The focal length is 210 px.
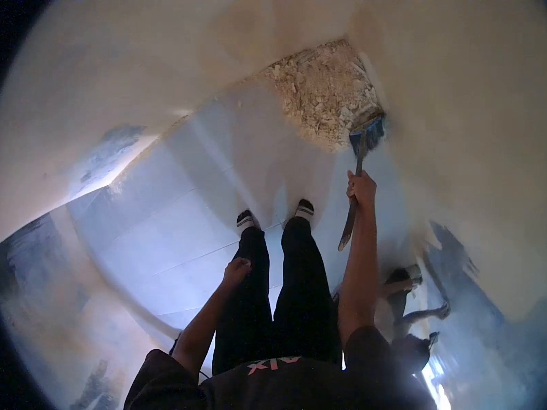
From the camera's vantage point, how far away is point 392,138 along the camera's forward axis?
0.928m

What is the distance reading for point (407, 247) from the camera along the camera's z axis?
1.180m

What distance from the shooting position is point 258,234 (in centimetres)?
120.2

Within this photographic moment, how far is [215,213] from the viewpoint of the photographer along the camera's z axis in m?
1.235

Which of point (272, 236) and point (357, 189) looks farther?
point (272, 236)

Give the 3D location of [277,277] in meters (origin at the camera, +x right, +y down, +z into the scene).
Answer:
(0.011, 0.339, 0.948)

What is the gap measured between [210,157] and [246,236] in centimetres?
50.6

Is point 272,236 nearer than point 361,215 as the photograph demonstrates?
No

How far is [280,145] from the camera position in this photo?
3.488ft

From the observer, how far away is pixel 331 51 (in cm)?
83.0

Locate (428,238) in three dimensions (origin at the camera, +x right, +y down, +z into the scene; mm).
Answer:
(817, 189, 878)

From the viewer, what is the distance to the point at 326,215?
1142 millimetres

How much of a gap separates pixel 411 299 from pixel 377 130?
140.8cm

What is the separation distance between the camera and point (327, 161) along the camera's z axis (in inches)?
41.68

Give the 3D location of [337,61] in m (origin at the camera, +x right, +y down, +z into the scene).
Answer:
(0.299, -0.725, 0.837)

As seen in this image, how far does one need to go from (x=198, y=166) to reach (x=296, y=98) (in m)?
0.669

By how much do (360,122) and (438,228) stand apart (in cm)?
64.9

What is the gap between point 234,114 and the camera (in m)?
1.035

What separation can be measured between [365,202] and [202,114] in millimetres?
1000

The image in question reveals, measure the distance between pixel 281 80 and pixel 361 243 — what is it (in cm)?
88.1
